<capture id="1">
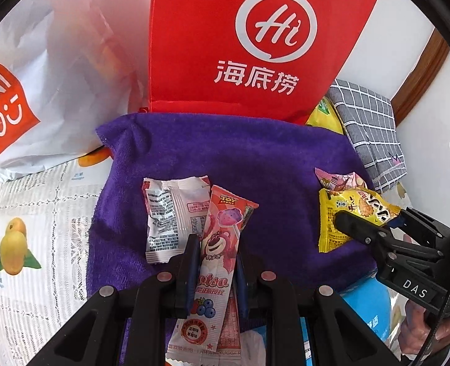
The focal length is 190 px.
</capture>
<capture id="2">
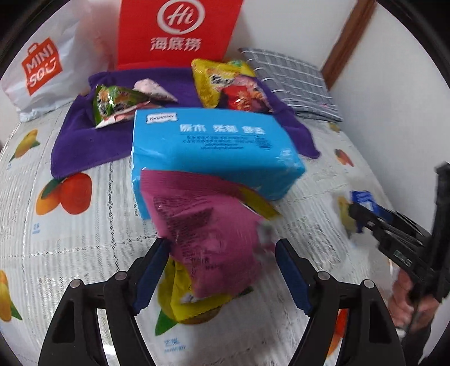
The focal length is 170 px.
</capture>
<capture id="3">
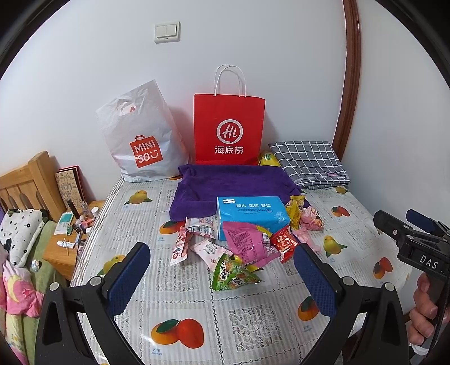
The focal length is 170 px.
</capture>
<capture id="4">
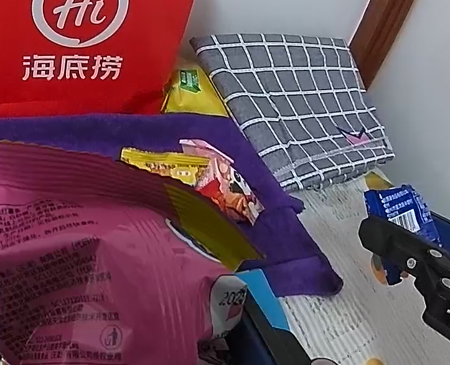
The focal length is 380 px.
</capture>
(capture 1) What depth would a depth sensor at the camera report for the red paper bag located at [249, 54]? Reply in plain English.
I'd estimate 153 mm.

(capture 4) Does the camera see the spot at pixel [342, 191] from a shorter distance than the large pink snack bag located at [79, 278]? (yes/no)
no

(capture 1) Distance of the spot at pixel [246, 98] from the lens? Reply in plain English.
Estimated at 202 mm.

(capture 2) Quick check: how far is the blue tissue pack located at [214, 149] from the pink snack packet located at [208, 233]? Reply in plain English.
Approximately 62 mm.

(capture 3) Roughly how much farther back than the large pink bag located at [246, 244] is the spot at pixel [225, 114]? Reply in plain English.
My estimate is 183 mm.

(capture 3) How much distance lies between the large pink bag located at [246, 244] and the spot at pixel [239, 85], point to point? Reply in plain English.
Straight line: 542 mm.

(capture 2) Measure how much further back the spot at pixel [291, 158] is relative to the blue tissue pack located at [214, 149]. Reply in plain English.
Estimated 24 mm.

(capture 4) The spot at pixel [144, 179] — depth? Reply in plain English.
Somewhere near 101 mm.

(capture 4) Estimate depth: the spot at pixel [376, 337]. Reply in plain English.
Depth: 358 mm.

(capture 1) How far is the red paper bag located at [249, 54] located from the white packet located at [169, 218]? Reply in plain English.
About 168 mm.

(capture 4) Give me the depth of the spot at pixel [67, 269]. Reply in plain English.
Looks like 81 mm.

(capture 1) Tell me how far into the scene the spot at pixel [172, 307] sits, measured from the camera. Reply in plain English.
Its depth is about 58 mm.

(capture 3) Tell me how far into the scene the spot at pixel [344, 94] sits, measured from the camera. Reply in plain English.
About 559 mm.

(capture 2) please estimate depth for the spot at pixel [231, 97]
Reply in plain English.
Approximately 221 mm.

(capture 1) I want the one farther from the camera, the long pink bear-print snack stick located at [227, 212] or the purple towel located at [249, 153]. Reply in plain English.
It would be the purple towel.

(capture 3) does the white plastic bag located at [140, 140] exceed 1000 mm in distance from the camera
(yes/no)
no

